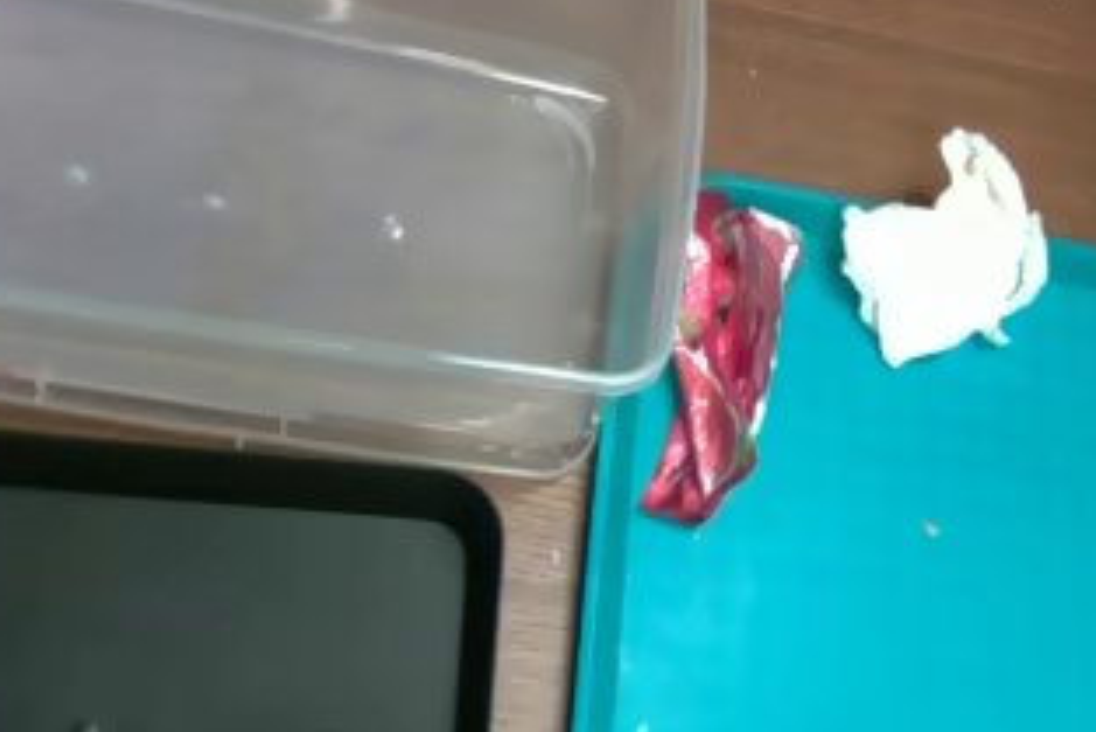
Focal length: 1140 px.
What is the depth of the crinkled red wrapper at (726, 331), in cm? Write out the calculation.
Real span ≈ 13.0 cm
Edge pixels: (685, 523), (753, 212)
Apparent span = sqrt((753 - 685)^2 + (523 - 212)^2) = 318 px
Depth = focal length * real span / apparent span = 1140 * 13.0 / 318 = 46.6 cm
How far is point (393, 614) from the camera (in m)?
0.415
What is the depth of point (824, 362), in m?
0.484
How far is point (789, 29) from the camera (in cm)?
53.2
